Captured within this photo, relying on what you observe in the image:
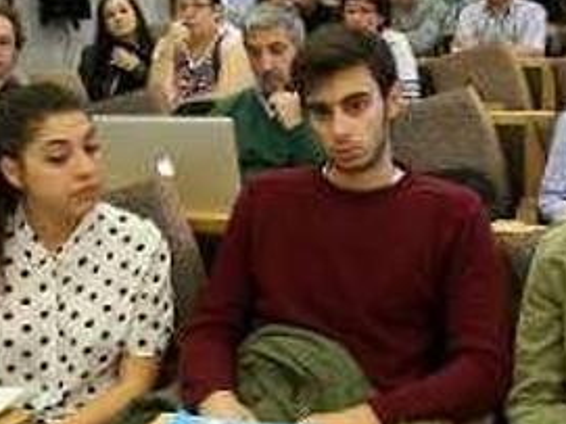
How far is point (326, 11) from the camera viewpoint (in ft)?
17.4

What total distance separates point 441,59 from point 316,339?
283 centimetres

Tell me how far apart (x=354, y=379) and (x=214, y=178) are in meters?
0.87

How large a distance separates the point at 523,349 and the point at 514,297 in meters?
0.21

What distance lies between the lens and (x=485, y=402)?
1581 mm

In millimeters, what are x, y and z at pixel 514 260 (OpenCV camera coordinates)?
(446, 92, 1739)

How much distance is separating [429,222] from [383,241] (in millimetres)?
90

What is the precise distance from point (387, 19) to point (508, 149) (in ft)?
3.86

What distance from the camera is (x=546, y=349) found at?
149 centimetres

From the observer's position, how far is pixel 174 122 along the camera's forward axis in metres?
2.36

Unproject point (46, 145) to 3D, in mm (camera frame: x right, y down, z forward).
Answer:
(-412, -122, 1710)

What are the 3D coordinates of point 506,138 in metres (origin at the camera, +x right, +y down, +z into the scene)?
(0.87, -0.28, 3.51)

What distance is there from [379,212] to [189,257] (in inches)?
18.7

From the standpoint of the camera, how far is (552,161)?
9.01 ft

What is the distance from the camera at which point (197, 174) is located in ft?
7.75

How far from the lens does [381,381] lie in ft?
5.56

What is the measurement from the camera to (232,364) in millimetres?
1714

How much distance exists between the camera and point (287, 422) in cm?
160
